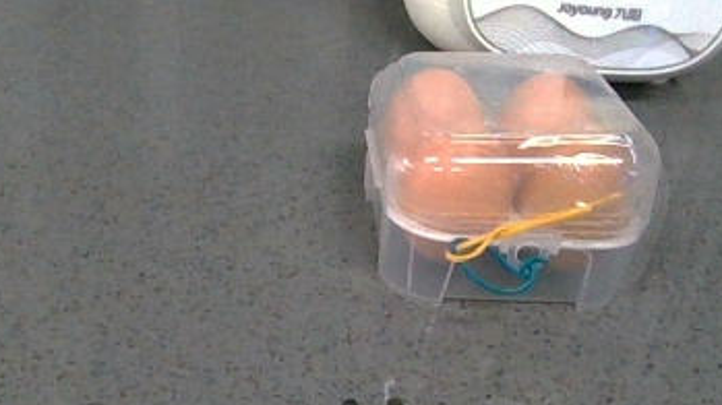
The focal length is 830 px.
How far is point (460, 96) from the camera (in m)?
0.32
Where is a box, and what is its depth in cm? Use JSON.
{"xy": [514, 174], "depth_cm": 29.1}
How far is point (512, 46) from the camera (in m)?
0.47
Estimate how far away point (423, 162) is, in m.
0.30
